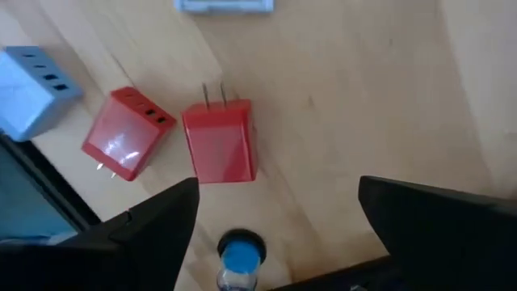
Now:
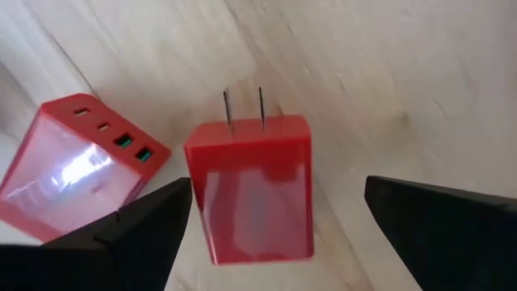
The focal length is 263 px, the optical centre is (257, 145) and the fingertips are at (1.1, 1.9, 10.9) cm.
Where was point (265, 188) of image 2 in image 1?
[224, 138]
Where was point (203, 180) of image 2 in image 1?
[191, 133]
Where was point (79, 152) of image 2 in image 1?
[129, 118]
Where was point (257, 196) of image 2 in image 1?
[220, 142]
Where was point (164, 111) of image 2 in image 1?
[171, 95]
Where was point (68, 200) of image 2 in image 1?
[123, 145]
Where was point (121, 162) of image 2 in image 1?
[150, 123]
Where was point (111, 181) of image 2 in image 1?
[145, 134]
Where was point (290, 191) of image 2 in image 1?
[237, 140]
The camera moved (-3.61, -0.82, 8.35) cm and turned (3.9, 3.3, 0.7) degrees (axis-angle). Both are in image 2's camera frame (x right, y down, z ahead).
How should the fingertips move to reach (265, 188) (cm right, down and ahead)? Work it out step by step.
Same point in image 1: (224, 138)
Lens distortion: small
Corrected for the turn = (224, 138) rotated by (-3.9, -3.3, -0.7) degrees = (208, 156)
Parallax in x = 208 - 265 = -57 px
Pixels from centre = 208 - 257 = -49 px
Depth = (focal length * move right - pixels from centre * move ahead) / parallax = (263 * (-3.61) - (-49) * 8.35) / (-57) = (-949.43 - (-409.15)) / (-57) = -540.28 / (-57) = 9.5 cm
Right of the camera = (x - centre x) * depth / focal length = (265 - 257) * 9.5 / 263 = 0.3 cm
Down from the camera = (y - centre y) * depth / focal length = (188 - 145) * 9.5 / 263 = 1.6 cm
Offset = (right, down, depth) - fingertips = (0.3, 1.6, 9.5) - (1.1, 1.9, 10.9) = (-0.8, -0.3, -1.4) cm
Between the fingers? yes
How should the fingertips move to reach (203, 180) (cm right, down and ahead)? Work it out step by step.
Same point in image 1: (191, 133)
Lens distortion: small
Corrected for the turn = (191, 133) rotated by (-3.9, -3.3, -0.7) degrees = (175, 152)
Parallax in x = 175 - 203 = -28 px
Pixels from centre = 175 - 257 = -82 px
Depth = (focal length * move right - pixels from centre * move ahead) / parallax = (263 * (-3.61) - (-82) * 8.35) / (-28) = (-949.43 - (-684.7)) / (-28) = -264.73 / (-28) = 9.5 cm
Right of the camera = (x - centre x) * depth / focal length = (203 - 257) * 9.5 / 263 = -2.0 cm
Down from the camera = (y - centre y) * depth / focal length = (180 - 145) * 9.5 / 263 = 1.3 cm
Offset = (right, down, depth) - fingertips = (-2.0, 1.3, 9.5) - (1.1, 1.9, 10.9) = (-3.1, -0.6, -1.4) cm
Between the fingers? maybe
